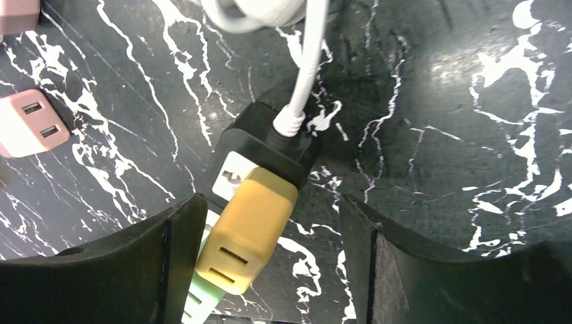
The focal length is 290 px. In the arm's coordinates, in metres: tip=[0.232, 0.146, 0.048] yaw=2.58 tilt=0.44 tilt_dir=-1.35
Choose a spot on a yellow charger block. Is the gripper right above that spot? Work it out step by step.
Yellow charger block: at (247, 229)
Going straight down, the gripper lands at: (271, 199)
Gap right in the image ≈ 0.000 m
Gap up in the image ≈ 0.007 m, ignoring height (the point only appears below the landing spot because of the viewpoint)
Image right, in the arm's axes = (cos(yaw), sin(yaw)) = (cos(2.58), sin(2.58)) = (-0.846, 0.533)
Image up, in the arm's axes = (-sin(yaw), cos(yaw)) = (-0.533, -0.846)
Move = gap right × image right + gap up × image up = 0.000 × (-0.846, 0.533) + 0.007 × (-0.533, -0.846) = (-0.004, -0.006) m
Goal = tip + move = (0.232, 0.146) + (-0.004, -0.006) = (0.228, 0.140) m
Distance to move = √((-0.004)² + (-0.006)²) = 0.007 m
Lined up (within 0.02 m)? 0.007 < 0.02, so yes
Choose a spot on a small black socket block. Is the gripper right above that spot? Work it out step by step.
Small black socket block: at (284, 154)
Going straight down, the gripper lands at: (271, 199)
Gap right in the image ≈ 0.006 m
Gap up in the image ≈ 0.025 m
Image right, in the arm's axes = (cos(yaw), sin(yaw)) = (cos(2.58), sin(2.58)) = (-0.846, 0.533)
Image up, in the arm's axes = (-sin(yaw), cos(yaw)) = (-0.533, -0.846)
Move = gap right × image right + gap up × image up = 0.006 × (-0.846, 0.533) + 0.025 × (-0.533, -0.846) = (-0.018, -0.018) m
Goal = tip + move = (0.232, 0.146) + (-0.018, -0.018) = (0.214, 0.128) m
Distance to move = √((-0.018)² + (-0.018)²) = 0.025 m
Lined up (within 0.02 m)? 0.025 ≥ 0.02, so no
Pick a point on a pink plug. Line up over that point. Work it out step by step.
Pink plug: at (34, 131)
Going straight down, the gripper lands at: (271, 199)
Gap right in the image ≈ -0.176 m
Gap up in the image ≈ 0.007 m
Image right, in the arm's axes = (cos(yaw), sin(yaw)) = (cos(2.58), sin(2.58)) = (-0.846, 0.533)
Image up, in the arm's axes = (-sin(yaw), cos(yaw)) = (-0.533, -0.846)
Move = gap right × image right + gap up × image up = -0.176 × (-0.846, 0.533) + 0.007 × (-0.533, -0.846) = (0.145, -0.100) m
Goal = tip + move = (0.232, 0.146) + (0.145, -0.100) = (0.377, 0.046) m
Distance to move = √(0.145² + (-0.100)²) = 0.176 m
Lined up before moving (within 0.02 m)? 0.176 ≥ 0.02, so no
